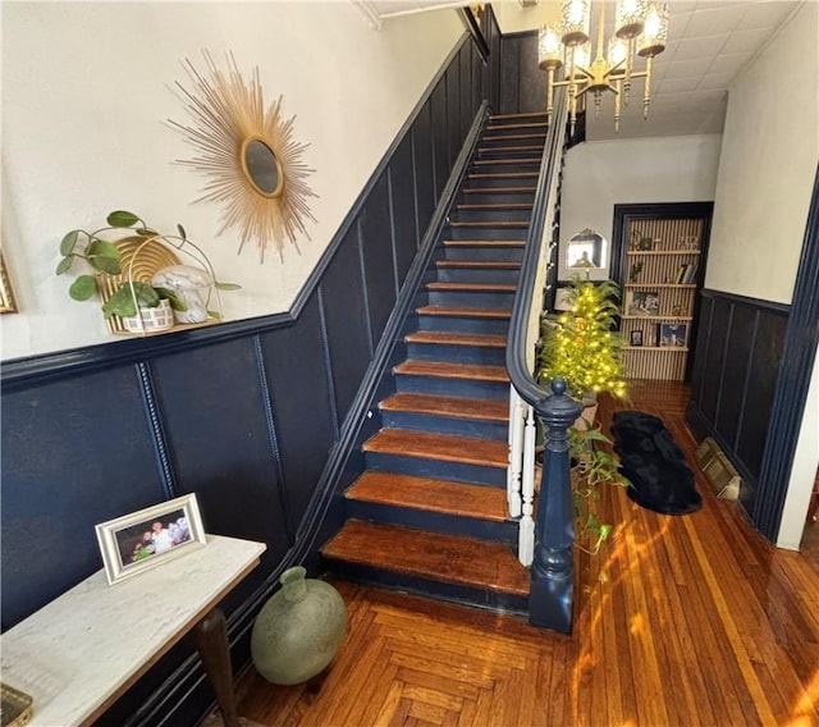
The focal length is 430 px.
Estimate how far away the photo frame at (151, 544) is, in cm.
107.9
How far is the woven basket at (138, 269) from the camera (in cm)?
107.9
